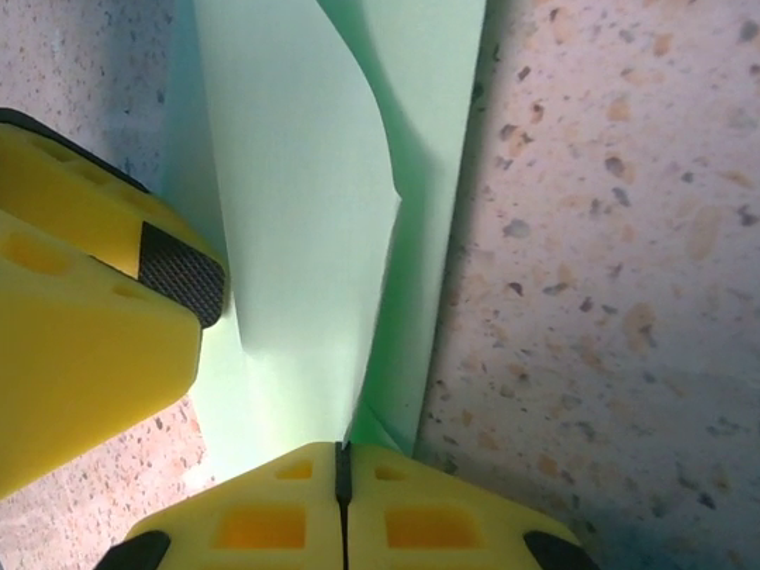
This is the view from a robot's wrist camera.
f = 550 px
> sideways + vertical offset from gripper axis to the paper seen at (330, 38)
Left 0.1in, then up 2.6in.
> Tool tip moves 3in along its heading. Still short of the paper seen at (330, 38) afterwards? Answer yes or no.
No.
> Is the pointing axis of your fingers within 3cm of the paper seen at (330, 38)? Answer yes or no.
No.
